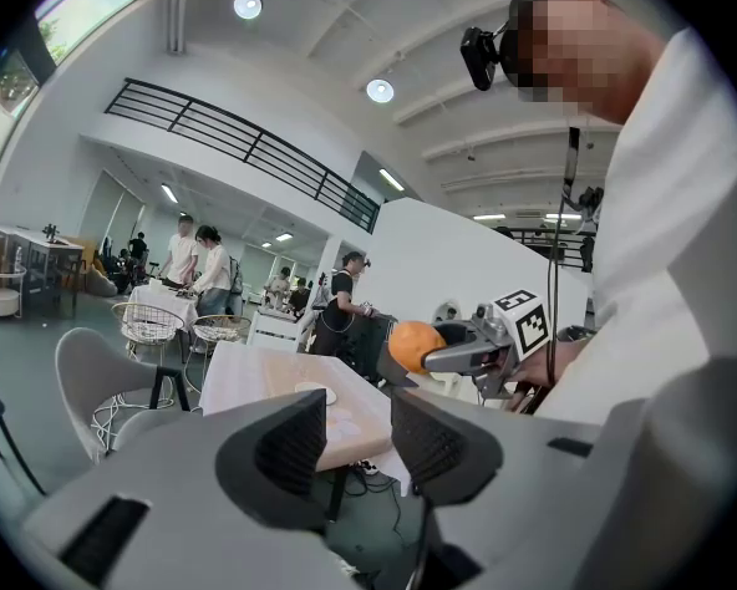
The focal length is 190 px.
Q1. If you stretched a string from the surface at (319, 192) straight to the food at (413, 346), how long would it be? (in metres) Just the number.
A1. 4.05

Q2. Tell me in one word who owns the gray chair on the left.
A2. Unknown

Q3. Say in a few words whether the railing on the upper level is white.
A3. No, it's black.

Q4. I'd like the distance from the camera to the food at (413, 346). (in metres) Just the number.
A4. 0.23

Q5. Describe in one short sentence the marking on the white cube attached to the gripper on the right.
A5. It has black-and-white square markers that look like fiducial tags.

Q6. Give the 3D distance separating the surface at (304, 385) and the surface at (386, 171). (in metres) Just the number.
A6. 6.09

